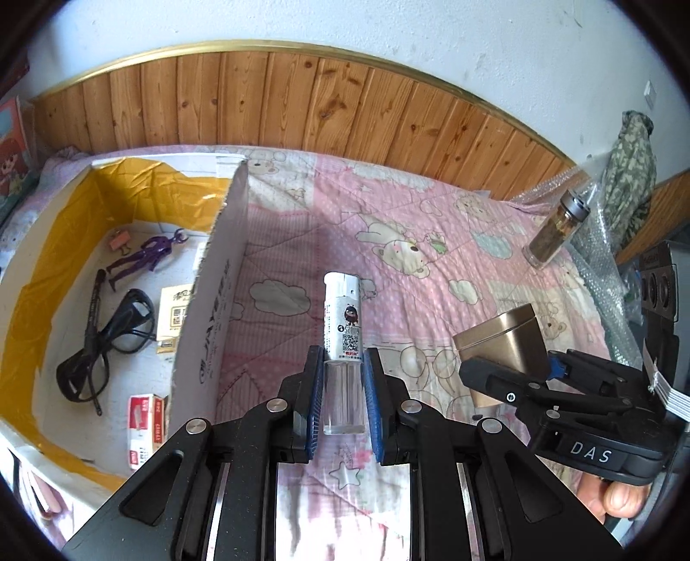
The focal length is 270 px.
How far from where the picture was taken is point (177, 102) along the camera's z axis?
35.7cm

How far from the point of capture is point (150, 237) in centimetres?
28.2

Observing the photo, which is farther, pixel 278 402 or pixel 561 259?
pixel 561 259

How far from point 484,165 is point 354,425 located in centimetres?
65.5

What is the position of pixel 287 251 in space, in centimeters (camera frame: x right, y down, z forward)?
(-6.7, -4.3, 32.9)

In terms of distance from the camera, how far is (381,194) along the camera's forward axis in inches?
18.08

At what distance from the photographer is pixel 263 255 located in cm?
31.5

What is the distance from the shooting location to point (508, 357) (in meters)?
0.123

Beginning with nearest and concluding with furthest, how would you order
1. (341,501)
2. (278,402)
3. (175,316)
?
1. (278,402)
2. (341,501)
3. (175,316)

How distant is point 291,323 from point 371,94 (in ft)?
1.434

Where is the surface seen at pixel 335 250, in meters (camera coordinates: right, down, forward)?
(-0.007, -0.047, 0.345)

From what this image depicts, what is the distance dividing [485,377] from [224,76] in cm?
56.8

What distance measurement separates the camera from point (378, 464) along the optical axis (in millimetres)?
201

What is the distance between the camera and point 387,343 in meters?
0.281

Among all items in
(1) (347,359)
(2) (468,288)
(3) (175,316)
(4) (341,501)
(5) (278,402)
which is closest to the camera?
(5) (278,402)

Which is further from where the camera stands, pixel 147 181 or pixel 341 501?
pixel 147 181

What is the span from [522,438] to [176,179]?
51.1 cm

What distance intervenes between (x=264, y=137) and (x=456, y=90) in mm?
406

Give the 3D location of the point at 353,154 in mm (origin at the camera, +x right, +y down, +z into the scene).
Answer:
(27, -278, 516)

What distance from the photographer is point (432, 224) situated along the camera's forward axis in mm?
437

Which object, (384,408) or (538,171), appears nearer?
(384,408)

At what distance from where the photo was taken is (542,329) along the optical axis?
13.99 inches

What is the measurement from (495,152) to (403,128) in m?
0.246
